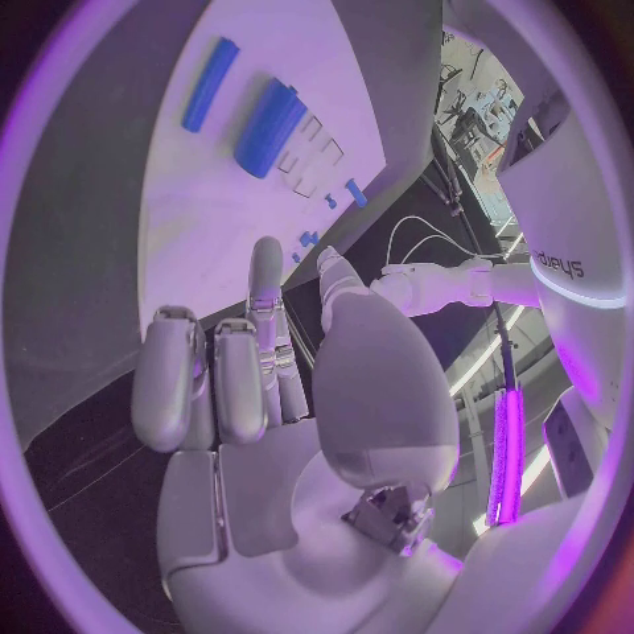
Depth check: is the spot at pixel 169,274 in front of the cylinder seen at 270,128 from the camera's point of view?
no
